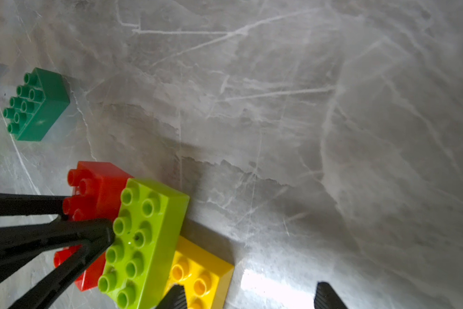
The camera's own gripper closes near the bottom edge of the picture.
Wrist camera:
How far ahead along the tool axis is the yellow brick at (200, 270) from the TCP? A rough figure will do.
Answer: 3 cm ahead.
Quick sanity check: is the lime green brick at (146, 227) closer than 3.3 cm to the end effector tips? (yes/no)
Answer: no
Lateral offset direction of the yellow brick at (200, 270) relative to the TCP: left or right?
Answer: That's left.
